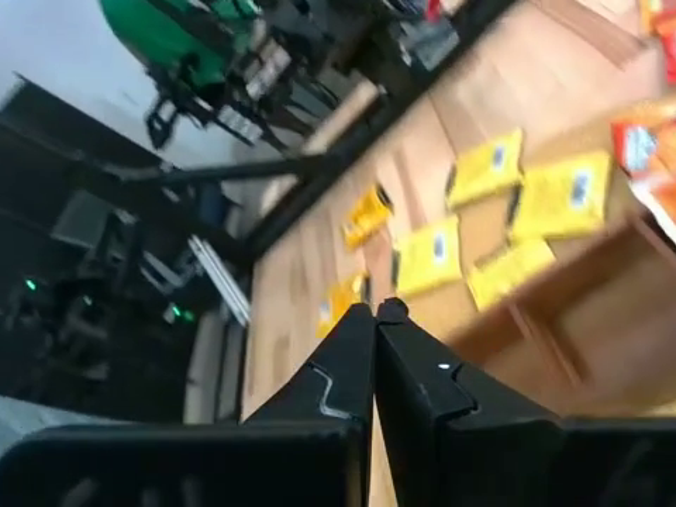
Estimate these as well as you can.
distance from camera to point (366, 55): 0.540m
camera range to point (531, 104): 0.405m
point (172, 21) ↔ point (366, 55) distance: 1.399m
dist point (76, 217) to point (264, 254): 2.359m
